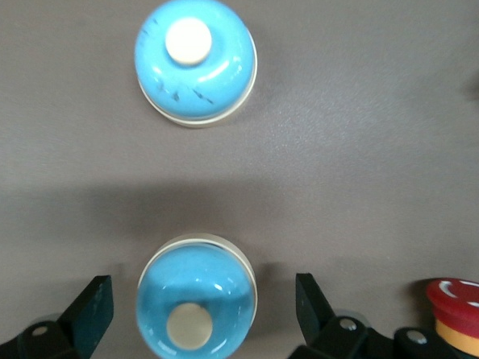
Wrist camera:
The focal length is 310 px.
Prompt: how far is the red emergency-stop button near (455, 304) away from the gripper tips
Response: roughly 12 cm

